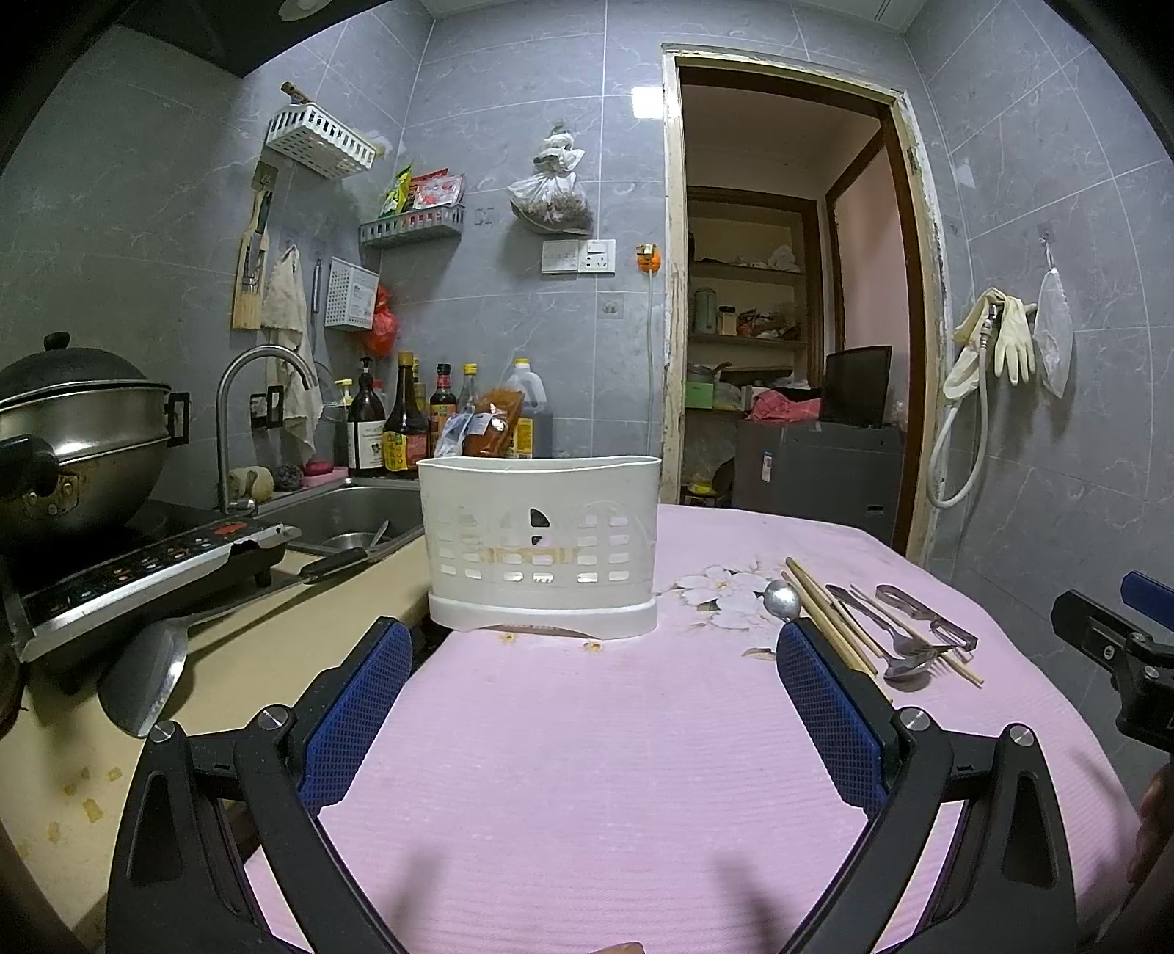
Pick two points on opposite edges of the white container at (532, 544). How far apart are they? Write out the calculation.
True size ≈ 17.6 cm
Edge pixels: (428, 548), (655, 547)
Apparent size = √((655 − 428)² + (548 − 547)²) = 227 px
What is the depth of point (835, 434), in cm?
130.6
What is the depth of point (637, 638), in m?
0.327
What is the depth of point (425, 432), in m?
0.899
